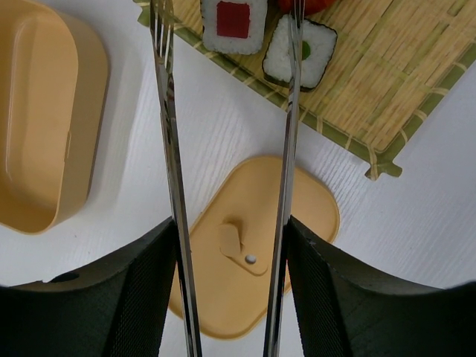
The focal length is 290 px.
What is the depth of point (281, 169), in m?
0.234
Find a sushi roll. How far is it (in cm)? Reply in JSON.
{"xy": [233, 22], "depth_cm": 18.4}
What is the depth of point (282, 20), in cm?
18.9
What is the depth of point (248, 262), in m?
0.264
